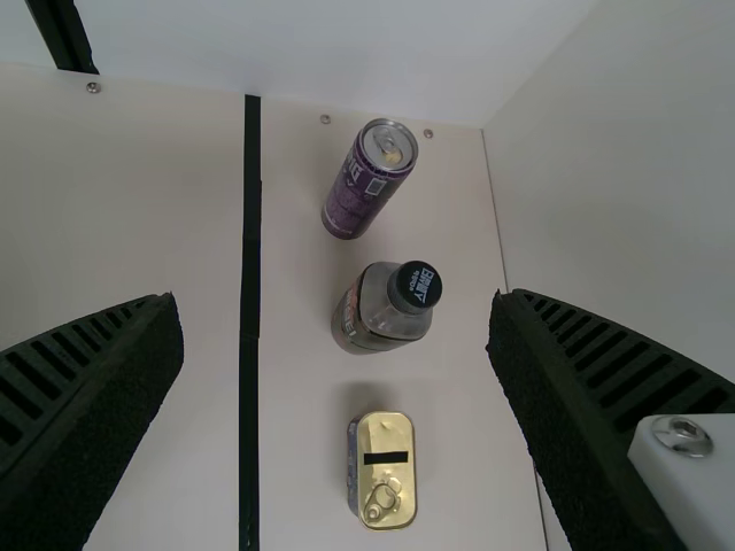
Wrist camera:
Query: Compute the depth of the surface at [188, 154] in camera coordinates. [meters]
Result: 0.494 metres
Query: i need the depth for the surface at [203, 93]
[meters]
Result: 0.522 metres
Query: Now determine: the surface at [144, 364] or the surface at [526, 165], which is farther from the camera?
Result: The surface at [526, 165]
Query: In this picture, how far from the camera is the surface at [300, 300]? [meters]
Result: 0.482 metres
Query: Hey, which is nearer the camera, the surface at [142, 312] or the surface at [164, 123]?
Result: The surface at [142, 312]
